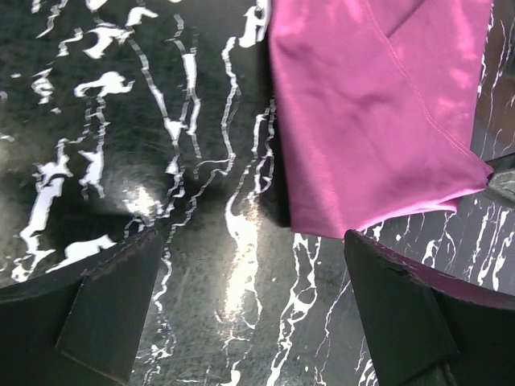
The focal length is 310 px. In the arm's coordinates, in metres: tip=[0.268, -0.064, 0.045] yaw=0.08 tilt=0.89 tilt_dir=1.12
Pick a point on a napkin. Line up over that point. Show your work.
Napkin: at (377, 112)
Spot straight below the gripper: (220, 221)
Offset right in the image ≈ 0.113 m
Offset up in the image ≈ 0.068 m
Image right, in the arm's axes = (cos(yaw), sin(yaw)) = (cos(0.08), sin(0.08)) = (0.997, 0.080)
Image up, in the arm's axes = (-sin(yaw), cos(yaw)) = (-0.080, 0.997)
Move = offset right × image right + offset up × image up = 0.113 × (0.997, 0.080) + 0.068 × (-0.080, 0.997) = (0.107, 0.077) m
Goal = tip + move = (0.268, -0.064) + (0.107, 0.077) = (0.375, 0.013) m
Length of the move = √(0.107² + 0.077²) = 0.132 m
Already lined up (within 0.02 m)? 0.132 ≥ 0.02, so no
